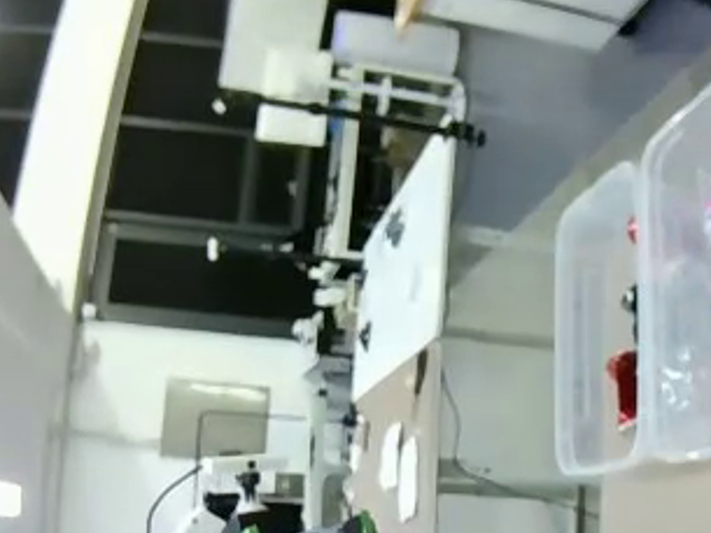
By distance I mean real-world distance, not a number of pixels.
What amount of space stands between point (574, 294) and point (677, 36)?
5.603 ft

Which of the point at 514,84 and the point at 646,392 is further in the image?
the point at 514,84

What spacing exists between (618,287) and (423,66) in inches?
136.59

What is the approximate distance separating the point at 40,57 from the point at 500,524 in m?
3.834

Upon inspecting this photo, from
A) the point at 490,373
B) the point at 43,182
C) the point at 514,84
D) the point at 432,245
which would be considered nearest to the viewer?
the point at 432,245

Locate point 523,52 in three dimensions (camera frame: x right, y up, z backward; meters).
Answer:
(0.759, 1.016, -3.834)

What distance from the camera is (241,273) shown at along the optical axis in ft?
16.445

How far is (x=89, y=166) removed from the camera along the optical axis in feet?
15.631

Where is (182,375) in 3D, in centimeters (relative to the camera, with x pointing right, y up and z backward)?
(-102.7, -62.6, -491.2)

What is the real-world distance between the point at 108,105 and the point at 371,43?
1610 mm

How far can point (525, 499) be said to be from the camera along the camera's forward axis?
275.1 cm

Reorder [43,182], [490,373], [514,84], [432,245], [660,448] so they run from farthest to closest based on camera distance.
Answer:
[43,182] → [514,84] → [490,373] → [432,245] → [660,448]

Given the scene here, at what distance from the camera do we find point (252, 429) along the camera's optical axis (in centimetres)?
488.3

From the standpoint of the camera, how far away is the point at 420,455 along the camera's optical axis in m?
1.873

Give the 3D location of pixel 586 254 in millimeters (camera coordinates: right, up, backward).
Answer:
(309, 19, -1112)

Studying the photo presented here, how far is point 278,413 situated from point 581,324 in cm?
396.7

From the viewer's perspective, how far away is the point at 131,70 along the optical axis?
5078 millimetres

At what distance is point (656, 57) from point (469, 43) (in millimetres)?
2227

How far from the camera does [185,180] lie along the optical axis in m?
5.023

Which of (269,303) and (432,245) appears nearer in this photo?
(432,245)

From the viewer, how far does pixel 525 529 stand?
2728 mm

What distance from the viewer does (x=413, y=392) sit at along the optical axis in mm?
1929

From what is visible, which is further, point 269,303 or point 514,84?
point 269,303
